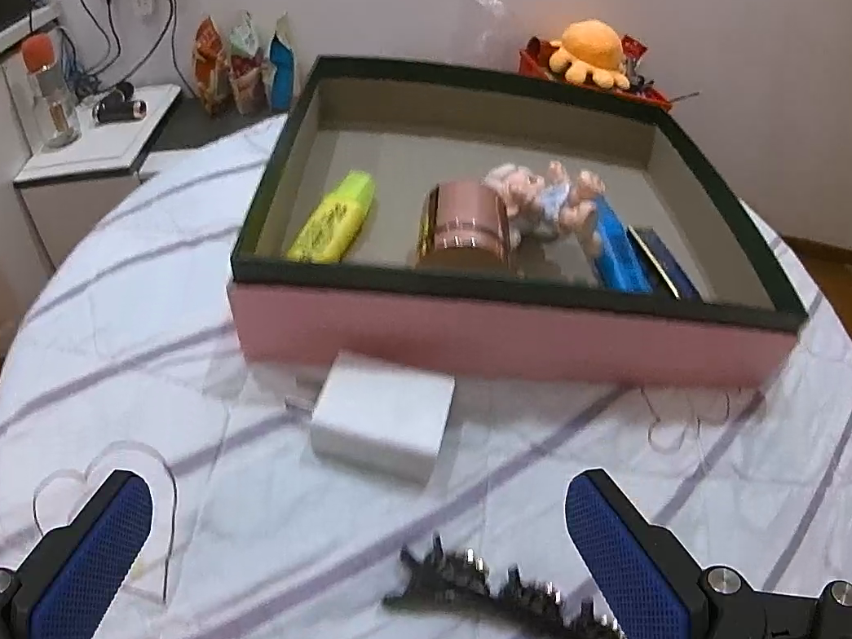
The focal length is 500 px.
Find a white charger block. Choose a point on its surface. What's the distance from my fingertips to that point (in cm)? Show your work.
Where the fingertips would meet: at (352, 460), depth ≈ 13.1 cm
White charger block: at (381, 416), depth ≈ 18.7 cm
Ahead = object depth − fingertip depth = 18.7 − 13.1 = 5.6 cm
Right of the fingertips ≈ 1.1 cm
Down from the fingertips ≈ -0.2 cm
Distance = √(ahead² + right² + down²) = √(5.6² + 1.1² + (-0.2)²) = 5.7 cm
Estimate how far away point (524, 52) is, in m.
1.003
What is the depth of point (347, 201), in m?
0.275
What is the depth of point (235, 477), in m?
0.188
